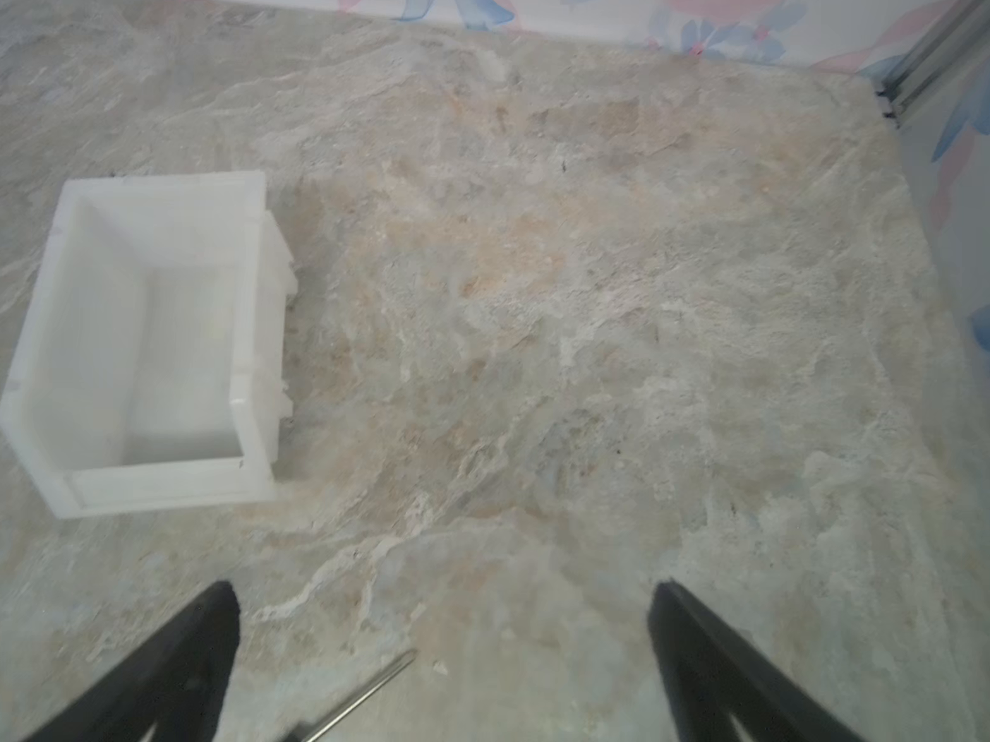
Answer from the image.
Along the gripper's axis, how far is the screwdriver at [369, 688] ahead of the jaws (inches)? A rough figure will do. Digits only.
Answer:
3
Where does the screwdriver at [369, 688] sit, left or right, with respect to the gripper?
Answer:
left
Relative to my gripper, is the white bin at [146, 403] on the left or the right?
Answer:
left
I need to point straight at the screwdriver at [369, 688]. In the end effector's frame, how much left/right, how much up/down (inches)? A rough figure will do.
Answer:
2 left, 7 down
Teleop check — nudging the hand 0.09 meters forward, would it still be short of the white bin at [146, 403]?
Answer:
Yes.
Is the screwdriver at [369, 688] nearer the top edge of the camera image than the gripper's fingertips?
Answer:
No.
